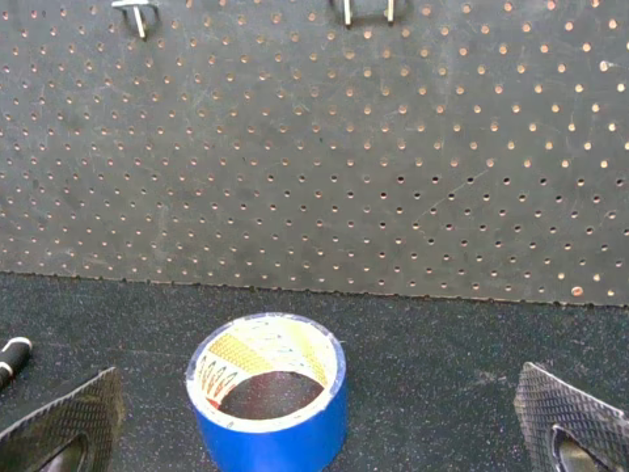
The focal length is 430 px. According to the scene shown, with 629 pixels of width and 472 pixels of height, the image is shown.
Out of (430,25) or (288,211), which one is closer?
(430,25)

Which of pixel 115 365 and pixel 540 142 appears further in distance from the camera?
pixel 115 365

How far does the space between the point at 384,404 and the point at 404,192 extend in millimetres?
155

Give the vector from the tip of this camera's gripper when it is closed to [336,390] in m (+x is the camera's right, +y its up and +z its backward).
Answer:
(0.010, -0.052, -0.131)

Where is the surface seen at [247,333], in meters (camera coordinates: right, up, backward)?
(-0.043, -0.063, -0.276)

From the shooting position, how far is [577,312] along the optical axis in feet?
1.099

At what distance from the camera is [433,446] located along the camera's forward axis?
247 mm

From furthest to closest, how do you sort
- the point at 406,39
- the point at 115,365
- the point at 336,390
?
the point at 115,365 → the point at 406,39 → the point at 336,390

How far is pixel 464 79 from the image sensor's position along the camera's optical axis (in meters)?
0.293

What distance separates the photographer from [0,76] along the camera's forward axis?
1.176ft

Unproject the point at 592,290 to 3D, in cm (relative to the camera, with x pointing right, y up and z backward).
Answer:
(22.0, -4.3, -33.3)

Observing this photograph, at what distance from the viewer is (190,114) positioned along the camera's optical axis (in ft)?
1.113

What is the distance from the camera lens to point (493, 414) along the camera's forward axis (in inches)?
10.33

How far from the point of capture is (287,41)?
30.5 centimetres

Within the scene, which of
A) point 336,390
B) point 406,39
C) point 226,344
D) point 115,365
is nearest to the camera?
point 336,390

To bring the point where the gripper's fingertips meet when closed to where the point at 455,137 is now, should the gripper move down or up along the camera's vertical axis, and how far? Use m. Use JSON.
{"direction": "up", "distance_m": 0.103}

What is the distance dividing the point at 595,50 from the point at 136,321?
0.392m

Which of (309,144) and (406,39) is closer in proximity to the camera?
(406,39)

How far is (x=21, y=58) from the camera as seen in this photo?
13.72 inches

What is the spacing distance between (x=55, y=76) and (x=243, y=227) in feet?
0.634

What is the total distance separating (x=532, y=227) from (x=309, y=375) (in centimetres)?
20.0

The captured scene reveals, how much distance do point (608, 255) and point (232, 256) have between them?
302mm

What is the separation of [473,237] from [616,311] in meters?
0.128

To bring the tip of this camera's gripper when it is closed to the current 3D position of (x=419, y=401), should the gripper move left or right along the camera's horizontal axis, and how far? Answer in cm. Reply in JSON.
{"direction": "right", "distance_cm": 6.7}

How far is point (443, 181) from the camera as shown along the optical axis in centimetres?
32.2

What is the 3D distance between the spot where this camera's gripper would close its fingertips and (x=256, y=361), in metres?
0.206

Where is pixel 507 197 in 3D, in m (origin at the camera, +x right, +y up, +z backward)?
(0.144, 0.029, -0.318)
